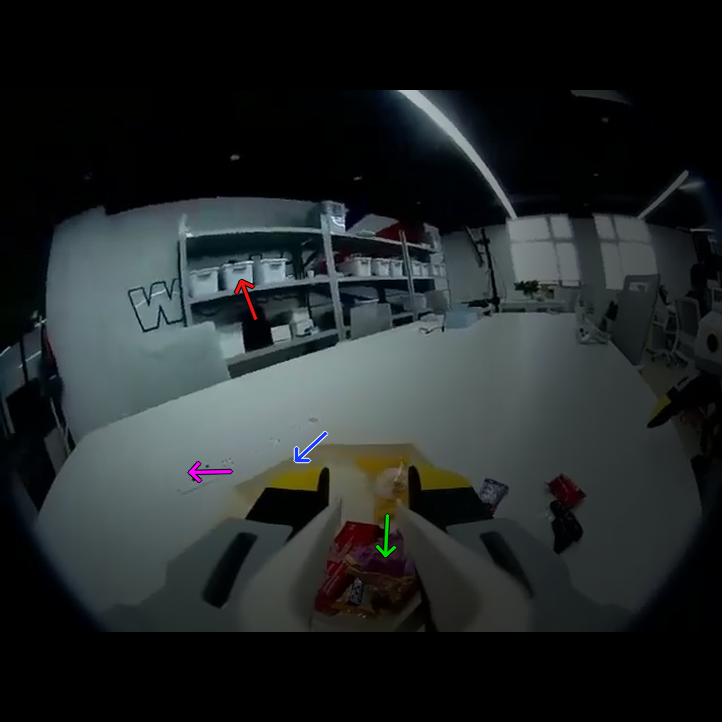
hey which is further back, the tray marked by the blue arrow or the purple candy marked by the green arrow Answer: The tray
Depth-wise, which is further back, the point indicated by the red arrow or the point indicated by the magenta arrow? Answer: The point indicated by the red arrow
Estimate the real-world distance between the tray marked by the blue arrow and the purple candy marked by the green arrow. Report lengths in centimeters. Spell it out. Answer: Fifteen centimetres
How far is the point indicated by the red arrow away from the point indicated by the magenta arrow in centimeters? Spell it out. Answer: One hundred eighty-six centimetres
